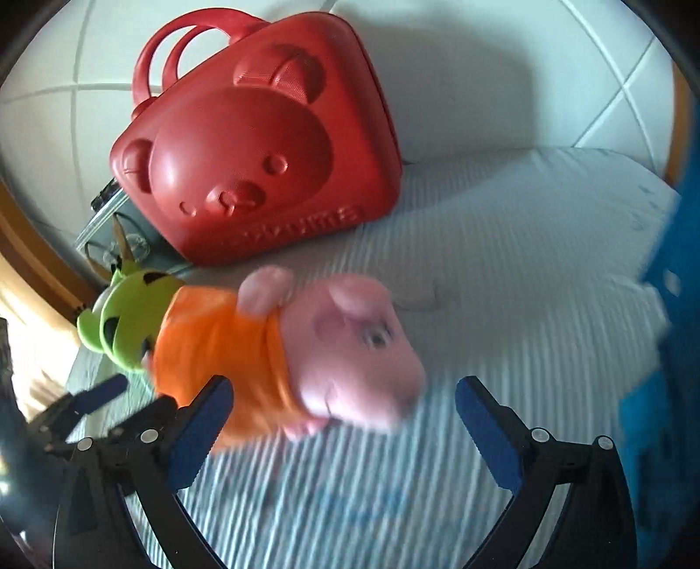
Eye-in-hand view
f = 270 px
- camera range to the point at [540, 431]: 6.2 centimetres
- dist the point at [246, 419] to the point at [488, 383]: 15.5 centimetres
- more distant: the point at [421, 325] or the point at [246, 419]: the point at [421, 325]
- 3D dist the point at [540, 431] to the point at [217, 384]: 12.4 centimetres
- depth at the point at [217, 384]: 10.1 centimetres
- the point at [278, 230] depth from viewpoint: 25.8 centimetres
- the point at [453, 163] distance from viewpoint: 30.4 centimetres
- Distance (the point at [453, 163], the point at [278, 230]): 24.0 centimetres
